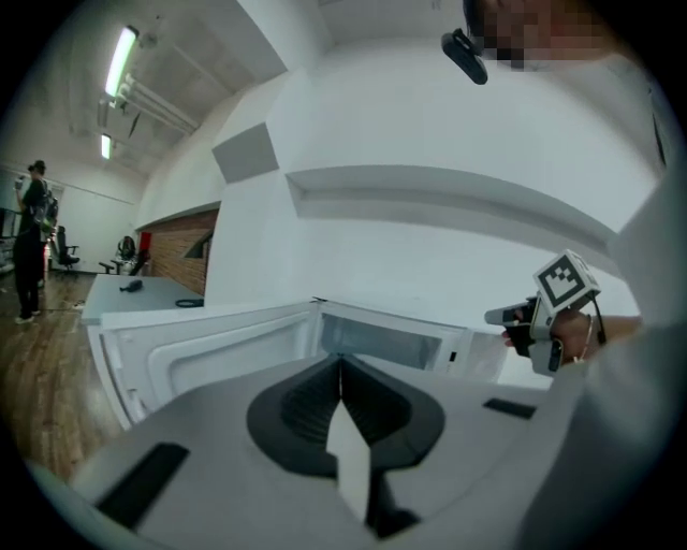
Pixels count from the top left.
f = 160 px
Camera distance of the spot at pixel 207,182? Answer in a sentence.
I'd say 88.0 cm.
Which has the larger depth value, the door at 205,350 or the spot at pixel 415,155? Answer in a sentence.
The more distant is the spot at pixel 415,155.
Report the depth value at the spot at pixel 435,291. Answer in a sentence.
It's roughly 56.1 cm from the lens.
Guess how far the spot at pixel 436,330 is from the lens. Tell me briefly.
About 30.0 cm from the camera.
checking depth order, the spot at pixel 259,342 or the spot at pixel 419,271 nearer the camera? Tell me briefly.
Looks like the spot at pixel 259,342.
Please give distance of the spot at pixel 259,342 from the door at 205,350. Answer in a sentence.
I get 10.2 cm.
